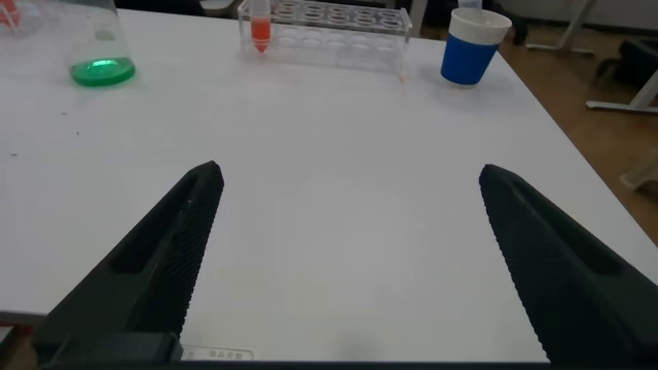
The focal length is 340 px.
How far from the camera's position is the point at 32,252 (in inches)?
9.67

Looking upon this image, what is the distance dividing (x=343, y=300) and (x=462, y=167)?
0.207 metres

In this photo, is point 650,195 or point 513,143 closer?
point 513,143

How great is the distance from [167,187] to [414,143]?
0.264 metres

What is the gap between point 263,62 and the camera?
49.7 cm

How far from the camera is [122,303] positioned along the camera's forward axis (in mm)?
72

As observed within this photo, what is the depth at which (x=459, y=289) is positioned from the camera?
0.835 ft

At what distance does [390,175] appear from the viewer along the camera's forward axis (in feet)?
1.121

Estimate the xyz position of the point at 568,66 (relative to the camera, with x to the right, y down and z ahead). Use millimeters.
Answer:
(1821, -920, 2488)

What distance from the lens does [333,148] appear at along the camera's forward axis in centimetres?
36.5

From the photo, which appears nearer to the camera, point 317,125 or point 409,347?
point 409,347

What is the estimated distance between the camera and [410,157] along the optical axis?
36.4 cm

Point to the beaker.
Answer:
(101,46)

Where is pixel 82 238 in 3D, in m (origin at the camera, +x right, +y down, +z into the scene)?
(-0.190, 0.039, 0.258)

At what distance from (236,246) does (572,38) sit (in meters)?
3.318

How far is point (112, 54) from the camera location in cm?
40.3

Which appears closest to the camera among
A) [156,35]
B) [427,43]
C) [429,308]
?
[429,308]

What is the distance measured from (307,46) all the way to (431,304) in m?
0.393
